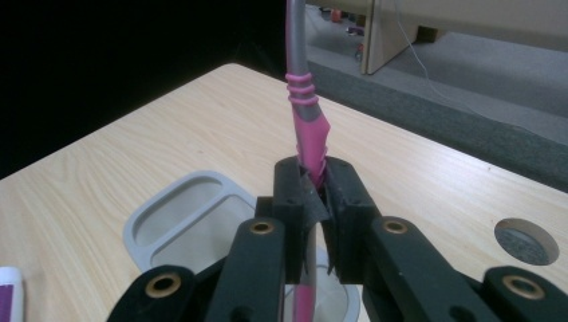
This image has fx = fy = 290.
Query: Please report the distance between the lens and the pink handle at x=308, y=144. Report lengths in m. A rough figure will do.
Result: Roughly 0.09 meters
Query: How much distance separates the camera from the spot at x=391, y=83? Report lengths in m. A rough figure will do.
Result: Roughly 1.60 meters
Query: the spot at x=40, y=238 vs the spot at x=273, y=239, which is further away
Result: The spot at x=40, y=238
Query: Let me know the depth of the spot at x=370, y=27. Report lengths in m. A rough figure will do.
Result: Roughly 1.50 meters
